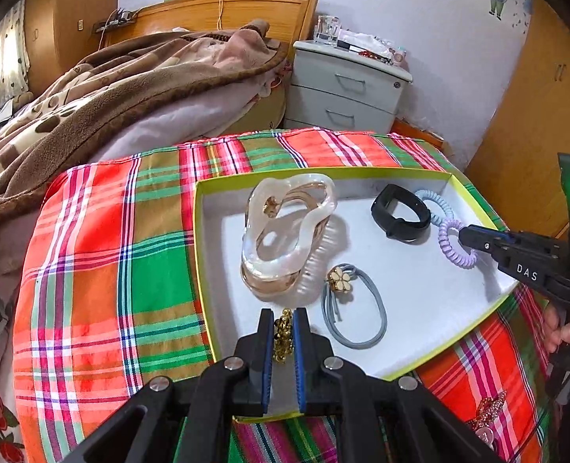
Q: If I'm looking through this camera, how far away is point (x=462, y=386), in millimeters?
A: The camera is 113 mm from point (x=462, y=386).
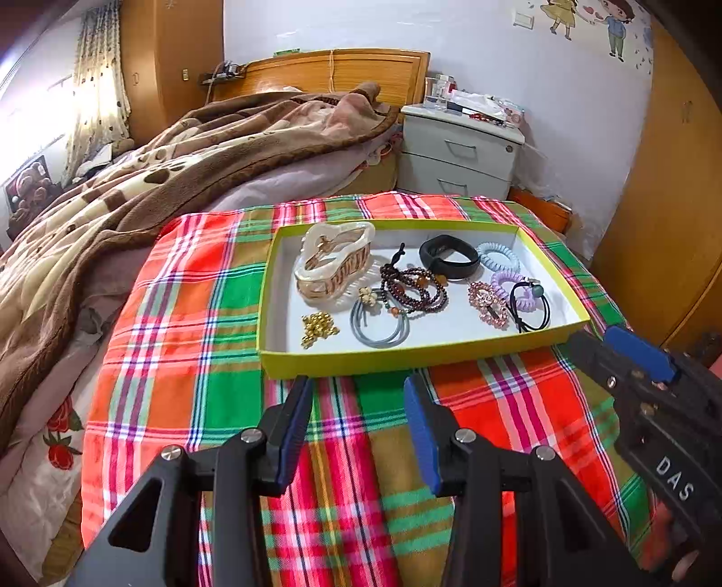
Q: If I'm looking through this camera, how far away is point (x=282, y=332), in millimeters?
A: The camera is 209 mm from point (x=282, y=332).
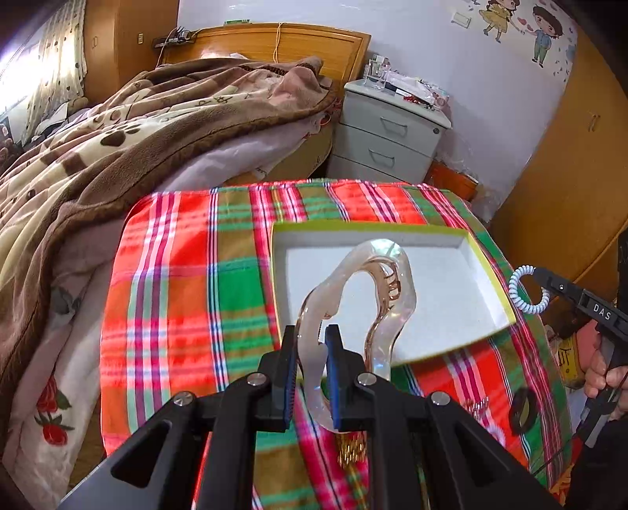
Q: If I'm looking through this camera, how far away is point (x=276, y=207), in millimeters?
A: The camera is 292 mm from point (x=276, y=207).
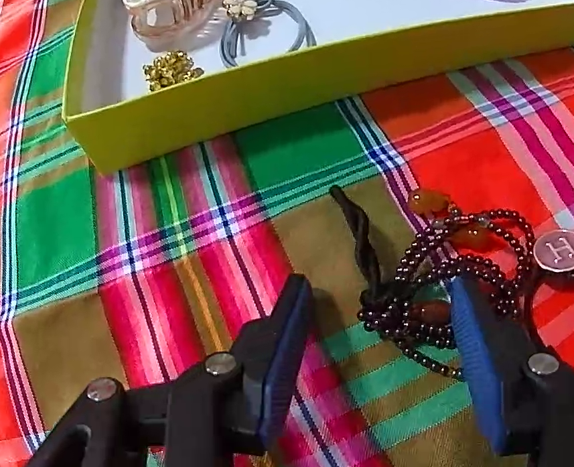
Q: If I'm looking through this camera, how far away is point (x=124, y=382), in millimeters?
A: The camera is 125 mm from point (x=124, y=382).
